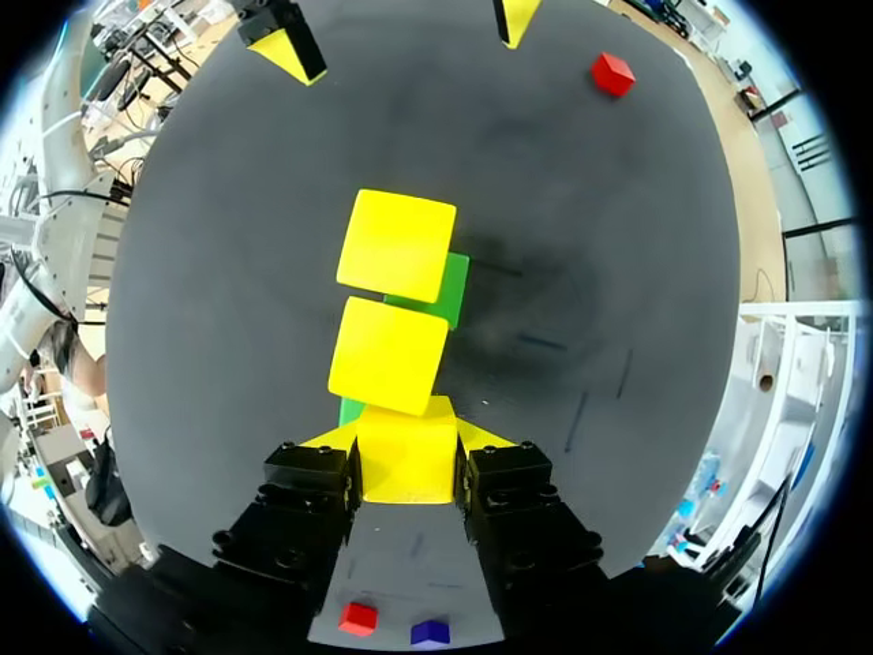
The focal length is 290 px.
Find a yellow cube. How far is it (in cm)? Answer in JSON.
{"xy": [396, 249], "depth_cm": 8.2}
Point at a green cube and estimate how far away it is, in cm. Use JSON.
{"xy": [446, 306], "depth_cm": 9.8}
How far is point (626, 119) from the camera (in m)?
0.158
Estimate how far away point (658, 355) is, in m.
0.163
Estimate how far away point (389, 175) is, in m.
0.169
